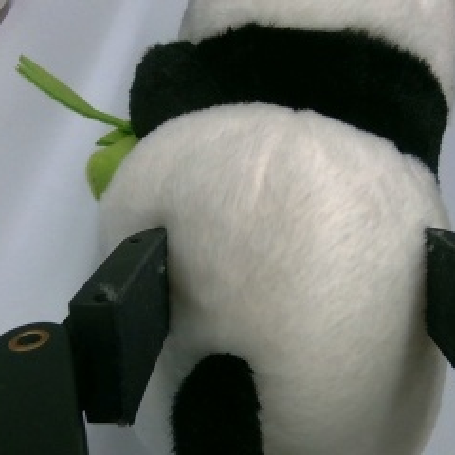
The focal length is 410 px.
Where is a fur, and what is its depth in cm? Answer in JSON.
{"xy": [285, 236], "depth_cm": 7.6}
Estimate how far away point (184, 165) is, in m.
0.087
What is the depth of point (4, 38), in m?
0.296
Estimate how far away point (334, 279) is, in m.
0.076
